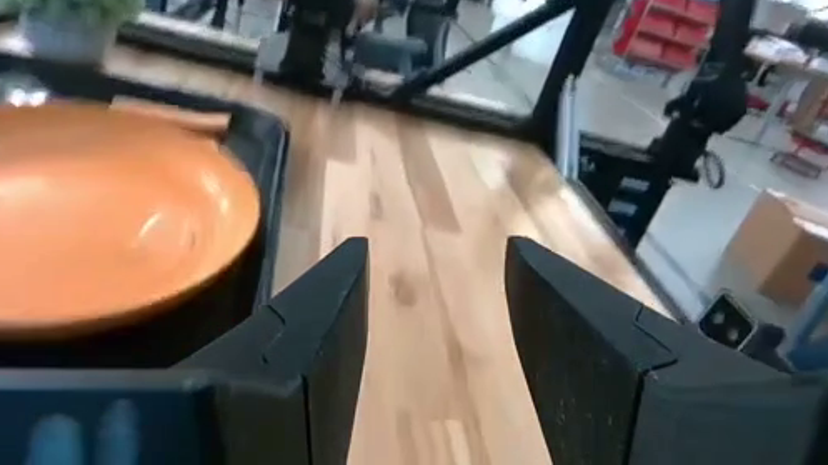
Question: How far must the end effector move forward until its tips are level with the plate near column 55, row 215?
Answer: 23.5 cm.

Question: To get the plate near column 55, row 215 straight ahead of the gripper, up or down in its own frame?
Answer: Down.

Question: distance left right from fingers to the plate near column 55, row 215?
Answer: Left by 24.2 cm.

